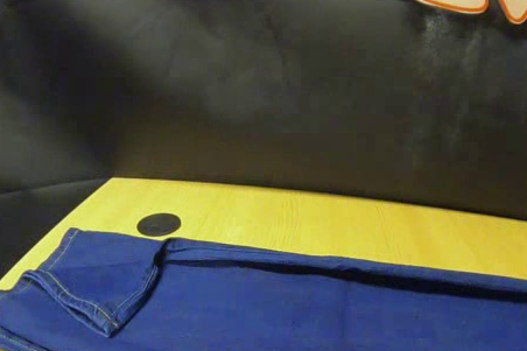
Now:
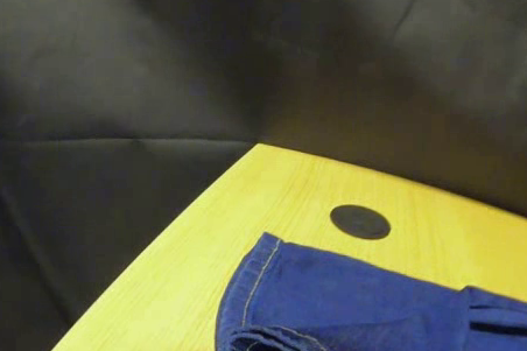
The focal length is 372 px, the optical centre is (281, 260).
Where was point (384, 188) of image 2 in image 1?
[198, 194]
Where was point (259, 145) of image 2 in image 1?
[112, 178]
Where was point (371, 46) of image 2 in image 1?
[156, 91]
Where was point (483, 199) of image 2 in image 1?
[281, 187]
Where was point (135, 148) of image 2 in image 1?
[28, 196]
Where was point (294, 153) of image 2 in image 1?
[136, 180]
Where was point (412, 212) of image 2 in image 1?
[211, 209]
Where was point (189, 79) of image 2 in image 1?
[49, 142]
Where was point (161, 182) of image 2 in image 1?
[49, 218]
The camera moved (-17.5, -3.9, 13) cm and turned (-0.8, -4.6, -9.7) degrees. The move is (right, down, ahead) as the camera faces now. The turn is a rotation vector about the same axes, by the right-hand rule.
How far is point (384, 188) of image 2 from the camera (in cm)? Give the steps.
Match in image 1: (198, 194)
Lens distortion: too large to triangulate
Depth by eye ~ 38.2 cm
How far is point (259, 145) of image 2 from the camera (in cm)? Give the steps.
Match in image 1: (112, 178)
Lens distortion: too large to triangulate
Depth by eye ~ 41.8 cm
